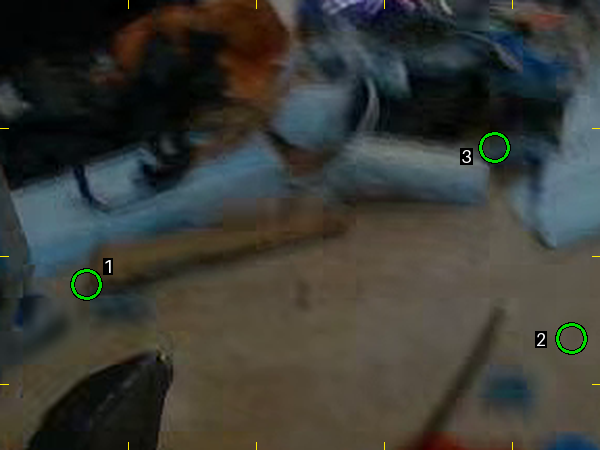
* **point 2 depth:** 13.5 inches
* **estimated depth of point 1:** 19.4 inches
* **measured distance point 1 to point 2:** 11.0 inches
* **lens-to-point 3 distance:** 19.3 inches
